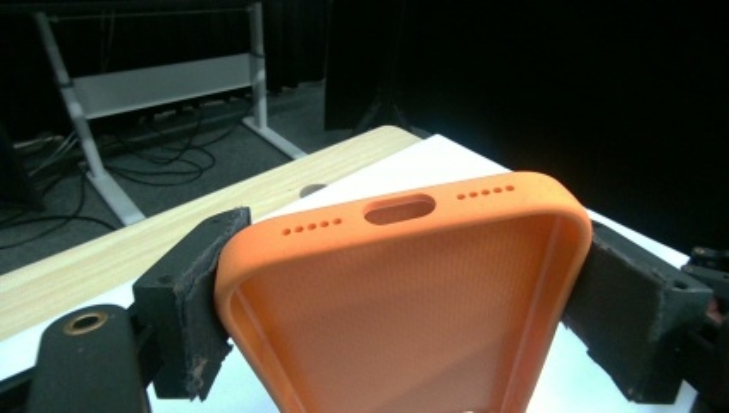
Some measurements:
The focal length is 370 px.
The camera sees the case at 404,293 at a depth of 8.3 centimeters.
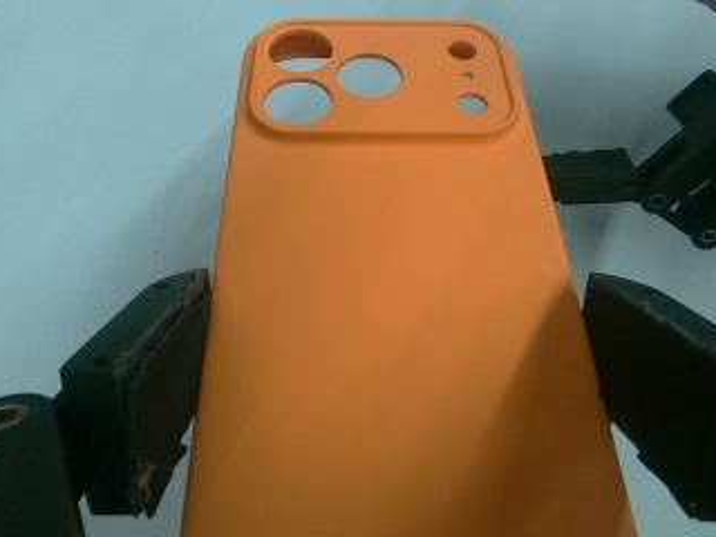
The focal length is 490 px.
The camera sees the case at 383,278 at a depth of 8.9 centimeters.
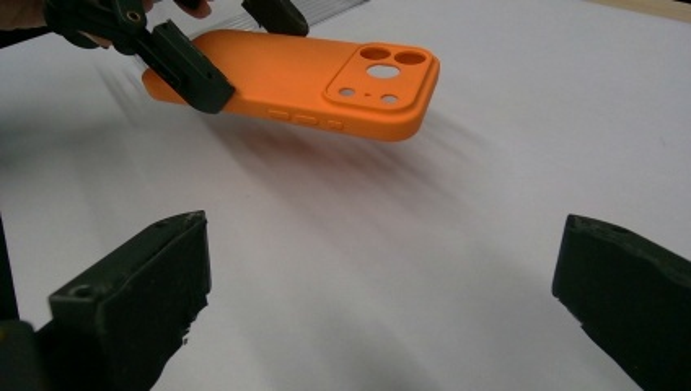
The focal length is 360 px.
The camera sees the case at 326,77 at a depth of 18.0 centimeters.
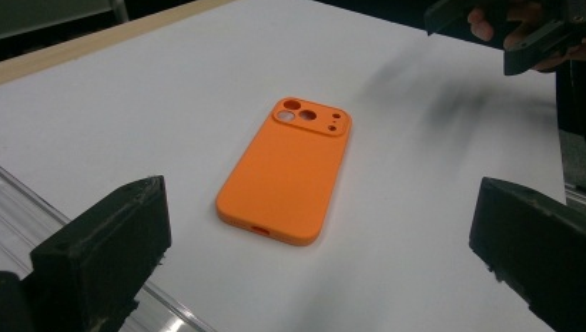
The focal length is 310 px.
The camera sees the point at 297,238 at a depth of 19.9 centimeters.
